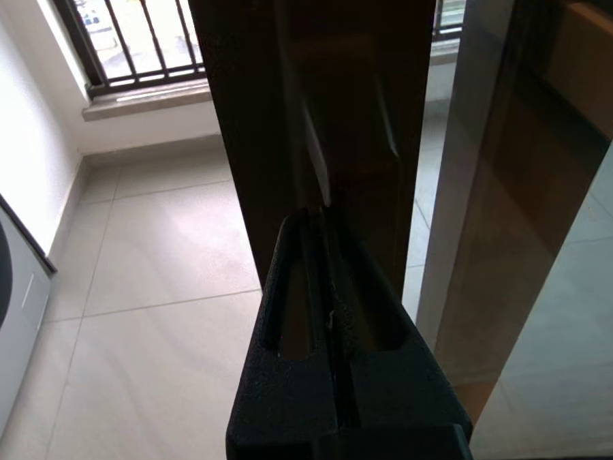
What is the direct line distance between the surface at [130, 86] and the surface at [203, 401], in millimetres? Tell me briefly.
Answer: The straight-line distance between the surface at [130, 86] and the surface at [203, 401] is 1375 mm.
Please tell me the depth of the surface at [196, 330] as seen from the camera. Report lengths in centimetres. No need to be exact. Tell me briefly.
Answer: Relative to the camera, the surface at [196, 330] sits at a depth of 120 cm.
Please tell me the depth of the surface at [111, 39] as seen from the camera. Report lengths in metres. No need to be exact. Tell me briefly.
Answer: Along the camera's viewing axis, the surface at [111, 39] is 1.73 m out.
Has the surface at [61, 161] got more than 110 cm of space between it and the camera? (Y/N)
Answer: Y.
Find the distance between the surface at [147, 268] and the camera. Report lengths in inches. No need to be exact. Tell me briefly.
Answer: The surface at [147, 268] appears at a camera distance of 53 in.
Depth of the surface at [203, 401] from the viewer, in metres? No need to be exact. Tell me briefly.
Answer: The surface at [203, 401] sits 1.08 m from the camera.
